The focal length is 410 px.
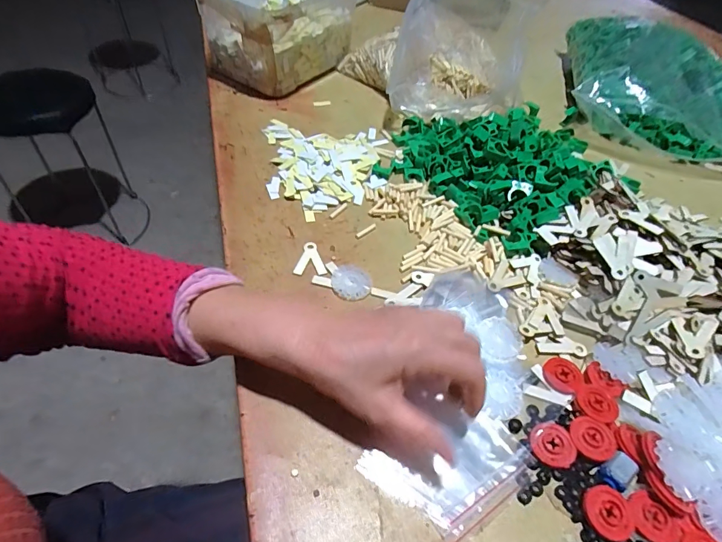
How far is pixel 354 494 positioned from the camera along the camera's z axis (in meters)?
0.287

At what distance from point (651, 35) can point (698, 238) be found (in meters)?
0.364

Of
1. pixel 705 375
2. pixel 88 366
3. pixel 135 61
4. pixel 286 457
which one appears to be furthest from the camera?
pixel 135 61

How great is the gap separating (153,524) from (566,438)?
1.145ft

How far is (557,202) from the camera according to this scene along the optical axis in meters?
0.465

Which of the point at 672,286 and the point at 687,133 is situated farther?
the point at 687,133

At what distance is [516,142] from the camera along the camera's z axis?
0.493 metres

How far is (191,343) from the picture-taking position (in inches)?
11.86

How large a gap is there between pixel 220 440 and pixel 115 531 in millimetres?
673

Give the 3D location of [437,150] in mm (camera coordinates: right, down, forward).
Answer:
(98, -154, 528)

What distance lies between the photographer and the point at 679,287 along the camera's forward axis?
1.315 ft

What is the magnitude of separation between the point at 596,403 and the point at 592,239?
0.174 metres

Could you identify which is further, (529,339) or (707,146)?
(707,146)

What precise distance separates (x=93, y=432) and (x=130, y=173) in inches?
36.52

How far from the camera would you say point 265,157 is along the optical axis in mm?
528

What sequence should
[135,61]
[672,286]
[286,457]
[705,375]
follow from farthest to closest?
1. [135,61]
2. [672,286]
3. [705,375]
4. [286,457]

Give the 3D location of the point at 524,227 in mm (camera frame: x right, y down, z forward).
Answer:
(180, -48, 457)

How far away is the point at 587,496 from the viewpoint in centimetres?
28.9

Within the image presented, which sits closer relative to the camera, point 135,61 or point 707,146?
point 707,146

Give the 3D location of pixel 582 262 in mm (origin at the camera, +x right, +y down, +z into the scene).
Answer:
(227, -8, 425)

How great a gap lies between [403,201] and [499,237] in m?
0.117

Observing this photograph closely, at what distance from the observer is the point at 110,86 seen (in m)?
1.874

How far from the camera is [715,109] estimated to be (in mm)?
601
